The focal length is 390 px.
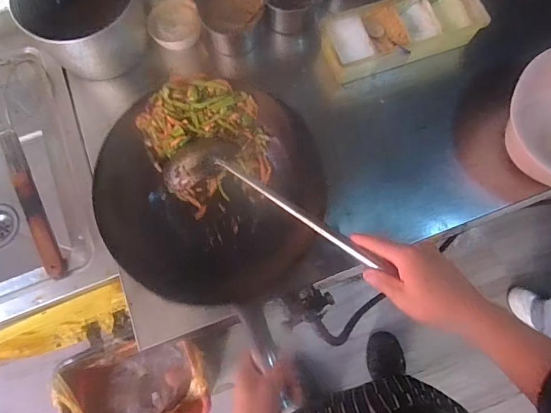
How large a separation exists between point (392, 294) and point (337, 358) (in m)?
0.936

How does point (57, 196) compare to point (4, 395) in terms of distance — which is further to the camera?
point (4, 395)

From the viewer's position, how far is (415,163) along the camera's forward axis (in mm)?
743

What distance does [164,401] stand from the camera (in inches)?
42.65

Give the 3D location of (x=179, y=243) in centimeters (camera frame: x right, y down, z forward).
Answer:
(-16.9, 6.5, 69.1)

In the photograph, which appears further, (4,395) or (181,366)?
(4,395)

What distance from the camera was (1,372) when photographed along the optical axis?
1.355 meters

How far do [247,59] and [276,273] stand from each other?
0.491 m

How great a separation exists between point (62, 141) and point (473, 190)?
808mm

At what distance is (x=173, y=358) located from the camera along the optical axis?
1.140m

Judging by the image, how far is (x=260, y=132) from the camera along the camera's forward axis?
0.684 meters

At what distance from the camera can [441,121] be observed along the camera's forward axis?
75.5 cm

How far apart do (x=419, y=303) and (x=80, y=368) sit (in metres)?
0.924

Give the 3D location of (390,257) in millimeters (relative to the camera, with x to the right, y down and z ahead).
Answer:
(138, 62, 480)

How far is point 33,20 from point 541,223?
1.659m

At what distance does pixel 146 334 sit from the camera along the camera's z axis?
686mm

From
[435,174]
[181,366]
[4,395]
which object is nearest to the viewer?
[435,174]

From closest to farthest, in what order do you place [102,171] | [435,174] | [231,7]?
[102,171] → [435,174] → [231,7]

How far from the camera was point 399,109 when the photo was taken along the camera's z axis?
30.41 inches

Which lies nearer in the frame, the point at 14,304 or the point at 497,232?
the point at 14,304

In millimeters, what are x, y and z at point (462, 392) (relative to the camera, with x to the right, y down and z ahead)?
(634, 630, 1350)

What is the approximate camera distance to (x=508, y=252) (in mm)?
1441

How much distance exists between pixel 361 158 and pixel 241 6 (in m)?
0.406
